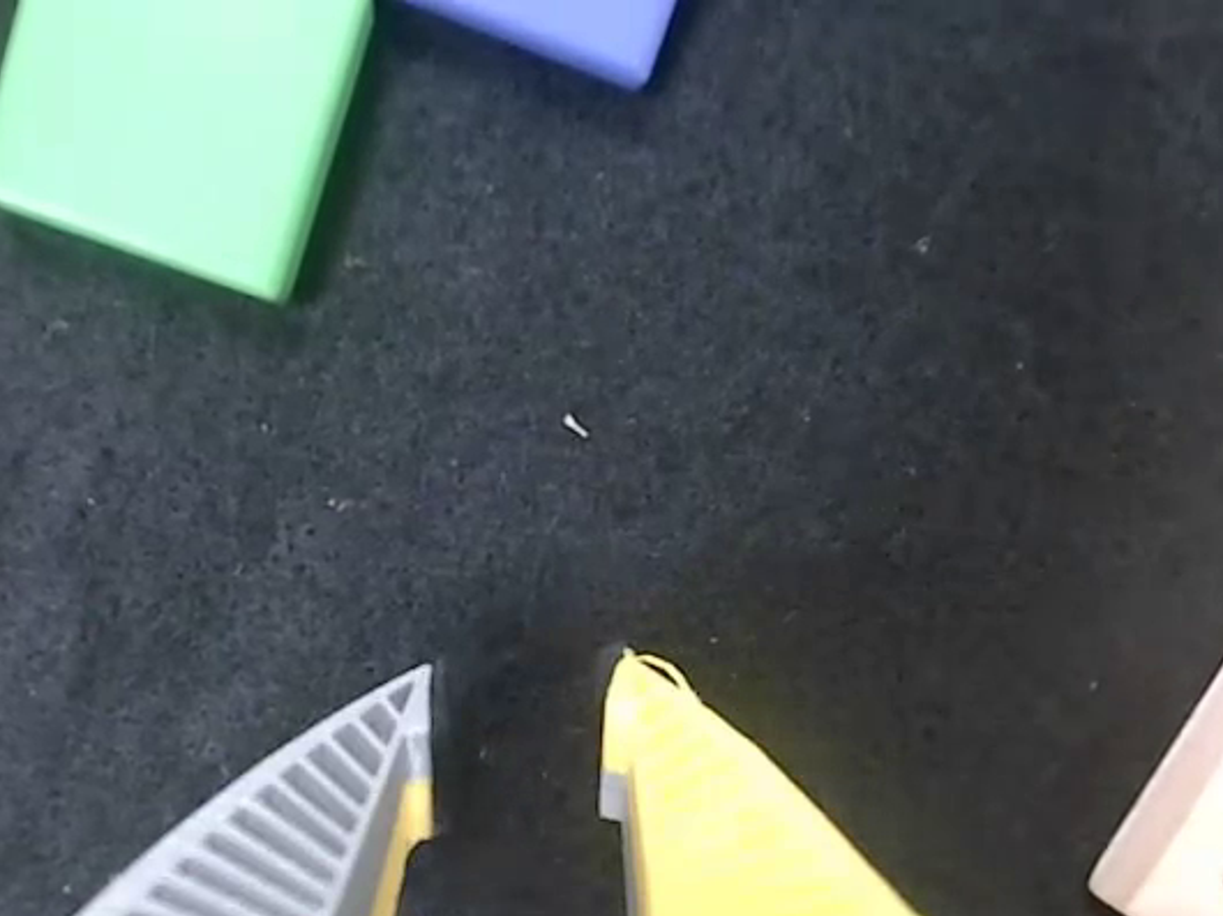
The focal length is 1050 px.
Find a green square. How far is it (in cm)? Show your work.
Location: (171, 128)
Opposite edges: (5, 55), (334, 155)
Size in pixels = sqrt((334 - 5)^2 + (155 - 55)^2) = 344 px
Physical size ≈ 3.7 cm
Distance from the camera = focal length * physical size / size in pixels = 1050 * 3.7 / 344 = 11.3 cm
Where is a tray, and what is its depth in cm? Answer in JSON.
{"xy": [1187, 831], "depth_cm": 13.8}
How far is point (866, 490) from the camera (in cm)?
13.6
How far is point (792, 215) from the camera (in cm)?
13.2
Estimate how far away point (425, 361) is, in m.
0.130
